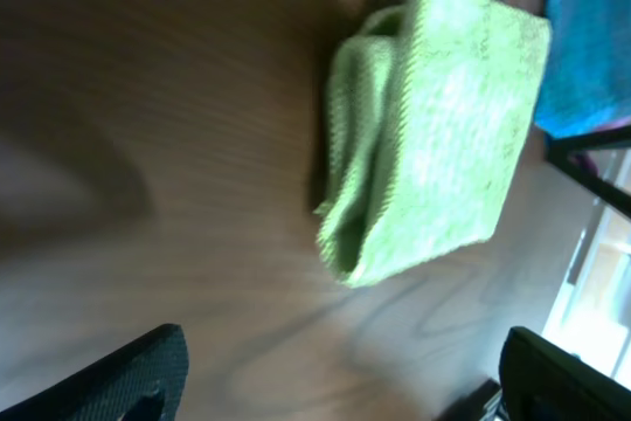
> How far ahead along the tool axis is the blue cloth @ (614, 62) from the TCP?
30.5 cm.
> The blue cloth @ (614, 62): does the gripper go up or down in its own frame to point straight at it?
Up.
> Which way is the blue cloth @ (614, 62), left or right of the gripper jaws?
Right.
